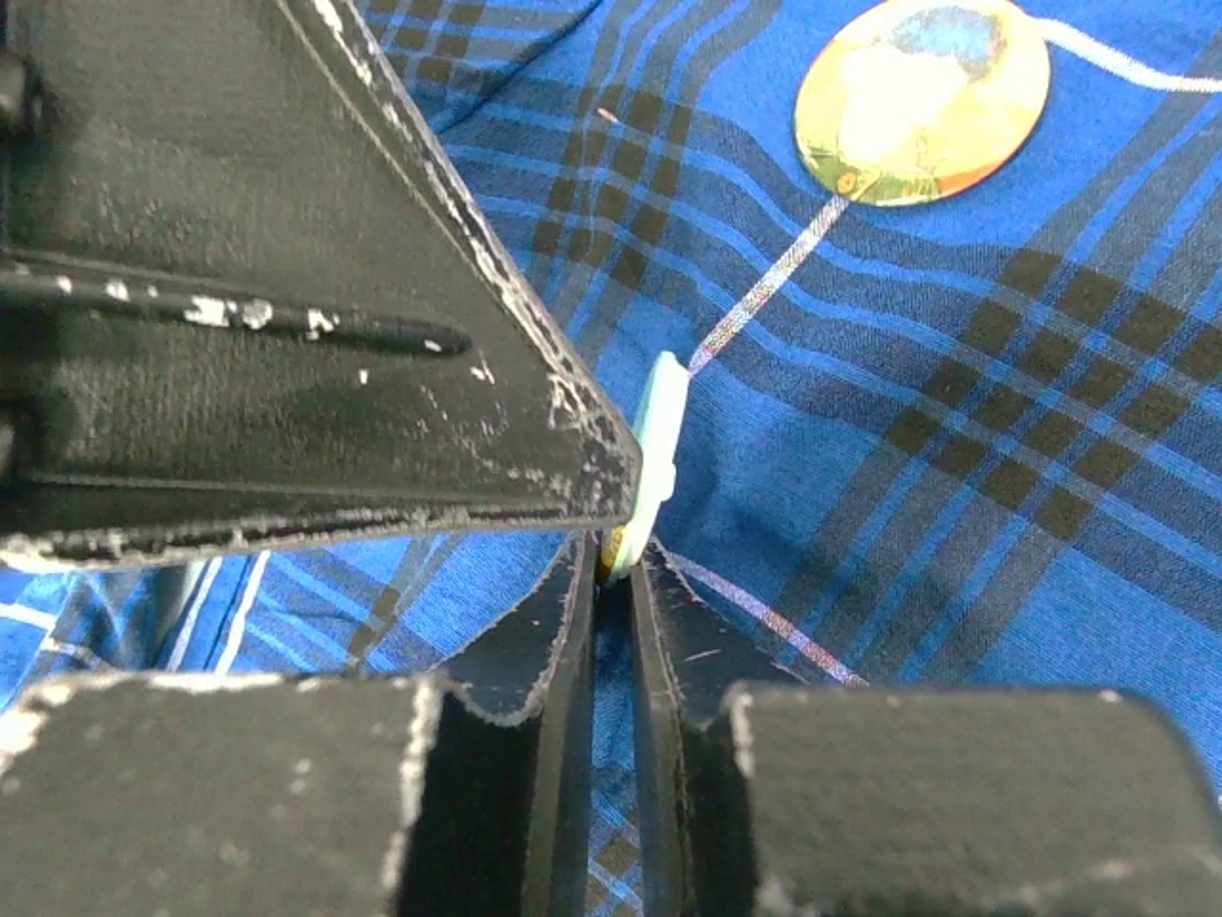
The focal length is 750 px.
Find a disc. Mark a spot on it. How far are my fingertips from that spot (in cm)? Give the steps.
Where the fingertips would meet: pixel (613, 549), depth: about 14.9 cm
Disc: pixel (927, 90), depth: about 14.5 cm
Ahead = object depth - fingertip depth = 14.5 - 14.9 = -0.4 cm
Right of the fingertips: about 6.1 cm
Down from the fingertips: about -9.0 cm
Straight-line distance = sqrt(ahead^2 + right^2 + down^2) = sqrt((-0.4)^2 + 6.1^2 + (-9.0)^2) = 10.9 cm
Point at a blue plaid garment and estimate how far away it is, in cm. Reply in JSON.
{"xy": [951, 447], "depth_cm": 13.6}
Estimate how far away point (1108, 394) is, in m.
0.127
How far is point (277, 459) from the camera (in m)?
0.083
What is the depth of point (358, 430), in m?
0.090
